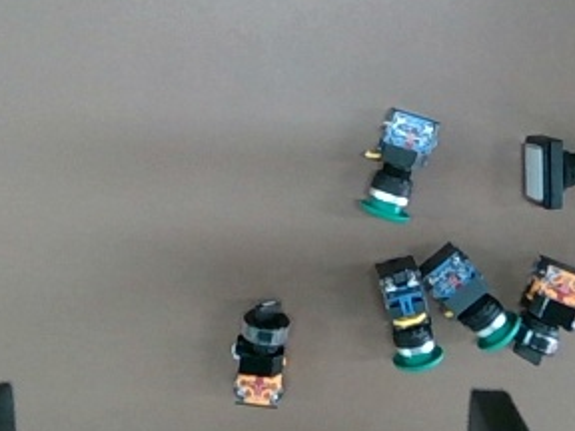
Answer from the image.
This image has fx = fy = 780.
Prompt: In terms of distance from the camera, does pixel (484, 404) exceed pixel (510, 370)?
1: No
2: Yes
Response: 1

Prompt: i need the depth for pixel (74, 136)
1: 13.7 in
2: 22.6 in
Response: 2

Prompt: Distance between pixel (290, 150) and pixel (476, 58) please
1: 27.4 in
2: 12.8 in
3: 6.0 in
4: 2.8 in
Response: 3

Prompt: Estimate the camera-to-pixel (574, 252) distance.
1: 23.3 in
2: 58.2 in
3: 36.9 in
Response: 1

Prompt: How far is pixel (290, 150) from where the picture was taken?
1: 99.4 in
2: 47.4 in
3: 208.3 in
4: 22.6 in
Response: 4

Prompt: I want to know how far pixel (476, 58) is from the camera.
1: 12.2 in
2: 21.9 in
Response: 2

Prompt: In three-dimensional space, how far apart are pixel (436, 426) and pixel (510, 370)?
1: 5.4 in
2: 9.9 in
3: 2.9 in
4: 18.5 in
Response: 3

